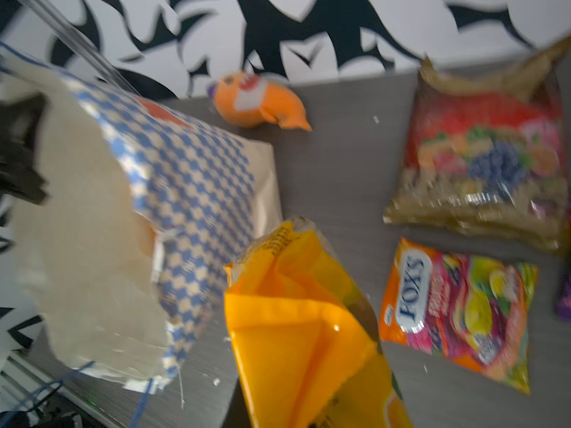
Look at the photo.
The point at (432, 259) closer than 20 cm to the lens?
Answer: no
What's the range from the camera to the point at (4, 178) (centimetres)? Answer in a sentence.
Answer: The depth at the point at (4, 178) is 21.4 cm.
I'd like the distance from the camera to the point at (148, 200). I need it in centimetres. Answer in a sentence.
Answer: The point at (148, 200) lies at roughly 20.4 cm from the camera.
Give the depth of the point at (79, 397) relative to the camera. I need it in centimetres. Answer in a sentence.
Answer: Relative to the camera, the point at (79, 397) sits at a depth of 46.5 cm.
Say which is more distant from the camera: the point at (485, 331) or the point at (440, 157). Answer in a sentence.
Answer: Out of the point at (485, 331) and the point at (440, 157), the one further from the camera is the point at (440, 157).
